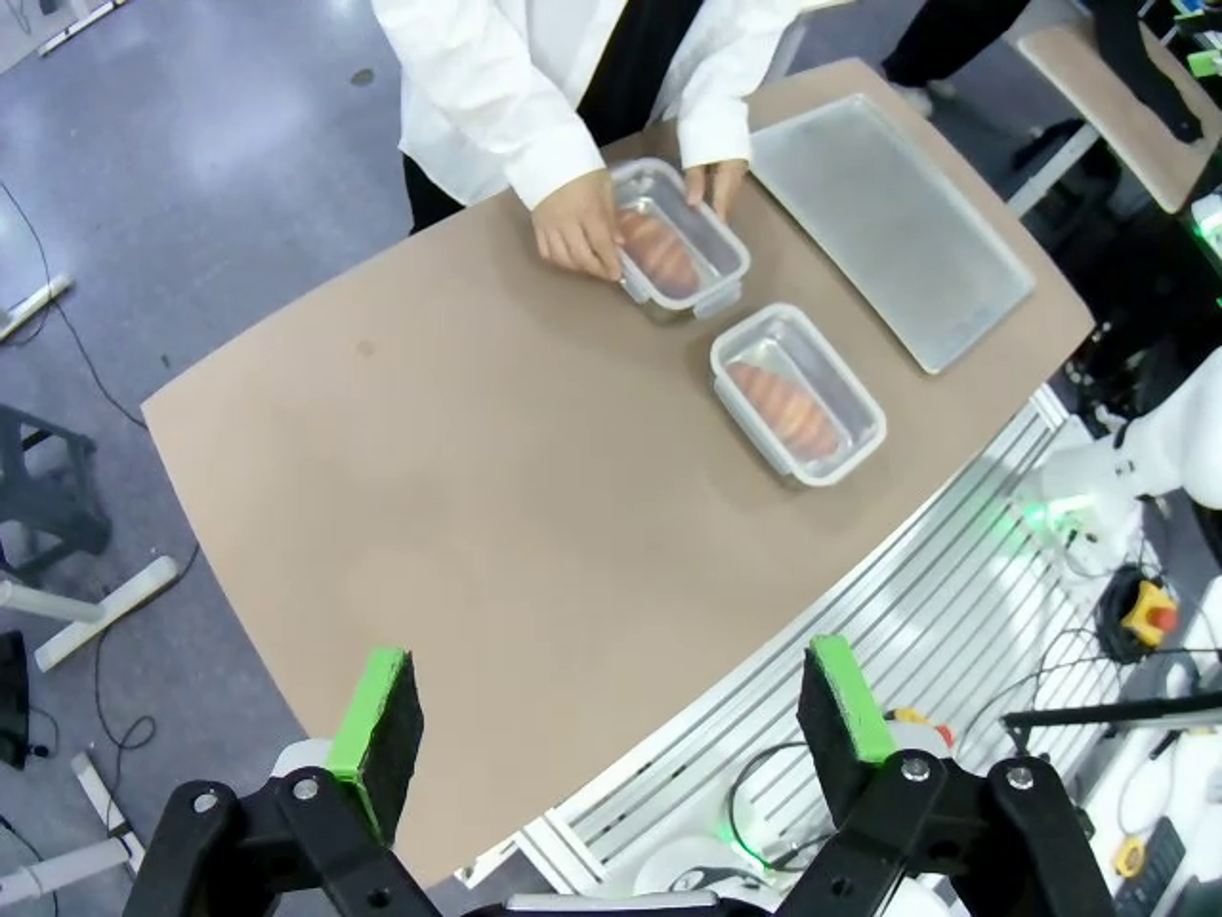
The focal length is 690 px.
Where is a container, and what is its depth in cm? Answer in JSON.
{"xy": [783, 383], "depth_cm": 74.6}
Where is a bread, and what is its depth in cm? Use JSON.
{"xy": [799, 421], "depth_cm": 72.0}
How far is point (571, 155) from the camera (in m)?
0.656
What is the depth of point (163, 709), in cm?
128.9
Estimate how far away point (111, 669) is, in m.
1.289
